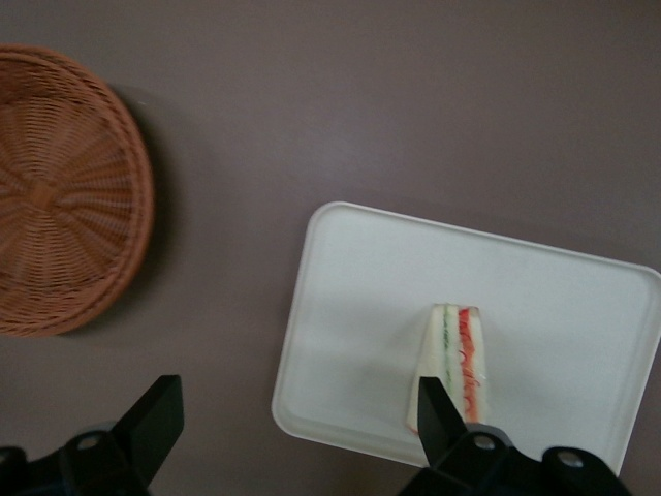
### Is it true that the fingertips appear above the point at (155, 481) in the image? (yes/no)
Yes.

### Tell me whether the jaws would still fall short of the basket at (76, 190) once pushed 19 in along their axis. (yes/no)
No

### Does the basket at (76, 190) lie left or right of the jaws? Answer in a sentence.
The basket at (76, 190) is positioned to the gripper's left.

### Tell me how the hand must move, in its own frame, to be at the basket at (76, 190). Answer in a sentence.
The TCP reaches the basket at (76, 190) after a tool-frame translation of 10.5 in left, 2.9 in up and 11.4 in forward.

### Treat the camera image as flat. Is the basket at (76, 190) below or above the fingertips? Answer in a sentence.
In the camera image, the basket at (76, 190) is above the fingertips.

